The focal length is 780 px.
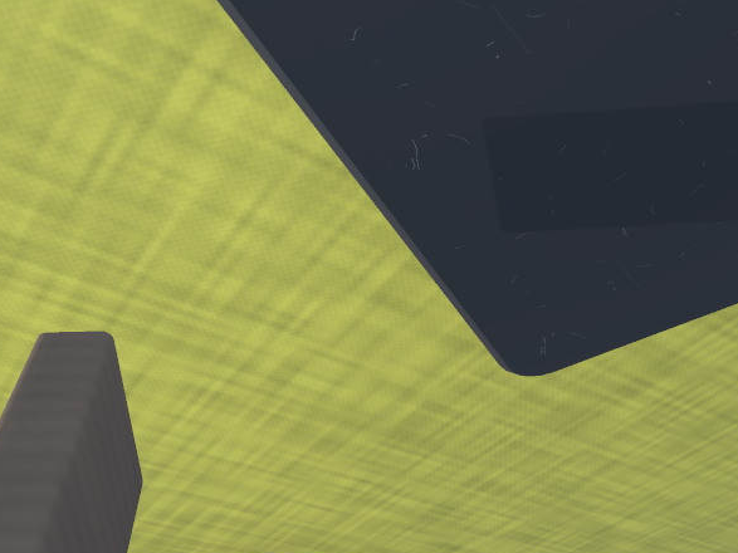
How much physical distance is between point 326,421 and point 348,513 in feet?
0.183

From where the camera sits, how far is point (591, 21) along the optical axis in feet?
0.390

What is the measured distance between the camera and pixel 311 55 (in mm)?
117

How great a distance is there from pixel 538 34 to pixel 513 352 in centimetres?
8.1

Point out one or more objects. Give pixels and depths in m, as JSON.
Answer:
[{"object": "phone", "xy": [557, 142], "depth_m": 0.135}]

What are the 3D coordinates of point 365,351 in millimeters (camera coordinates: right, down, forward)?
(-1, 18, 186)

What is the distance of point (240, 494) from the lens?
232mm

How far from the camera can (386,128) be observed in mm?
128

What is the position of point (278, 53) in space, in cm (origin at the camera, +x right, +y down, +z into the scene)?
(-1.3, -3.3, 11.5)

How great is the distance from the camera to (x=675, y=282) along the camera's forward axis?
0.167 metres

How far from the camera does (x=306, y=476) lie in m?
0.228

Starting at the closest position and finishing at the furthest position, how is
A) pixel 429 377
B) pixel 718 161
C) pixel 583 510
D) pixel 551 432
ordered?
pixel 718 161
pixel 429 377
pixel 551 432
pixel 583 510

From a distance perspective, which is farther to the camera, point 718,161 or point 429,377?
point 429,377

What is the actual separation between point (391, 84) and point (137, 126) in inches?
1.74

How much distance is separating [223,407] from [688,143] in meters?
0.122

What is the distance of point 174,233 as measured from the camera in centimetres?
15.0

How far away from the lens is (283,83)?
12.1cm

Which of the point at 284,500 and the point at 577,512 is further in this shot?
the point at 577,512
